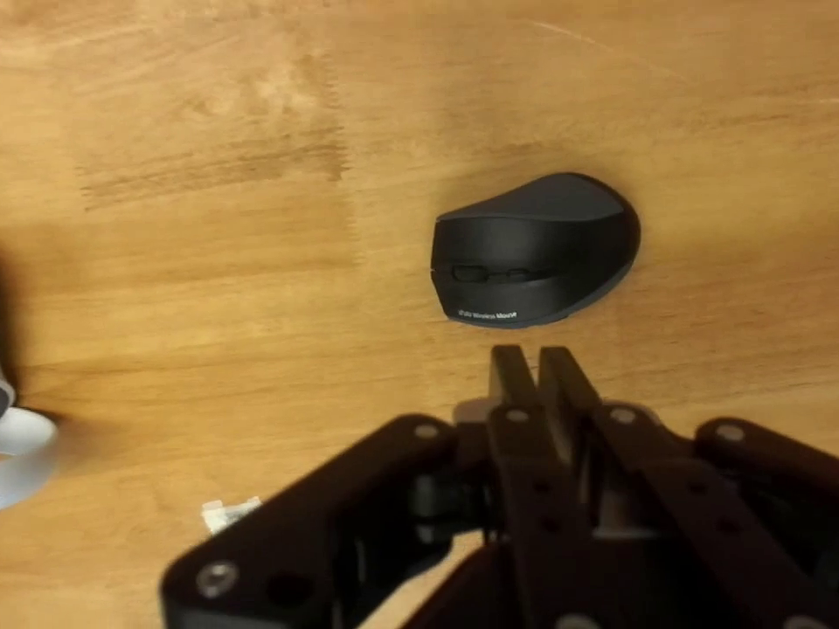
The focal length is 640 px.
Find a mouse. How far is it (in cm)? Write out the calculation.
Position in the image: (534, 250)
Endpoints: (436, 291), (637, 216)
Apparent size = √((637 - 436)² + (291 - 216)²) = 215 px
Real size ≈ 10.3 cm
Distance from the camera = focal length × real size / apparent size = 640 × 10.3 / 215 = 30.7 cm
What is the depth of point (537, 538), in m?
0.09
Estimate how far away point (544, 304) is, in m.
0.31
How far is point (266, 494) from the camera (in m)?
0.39
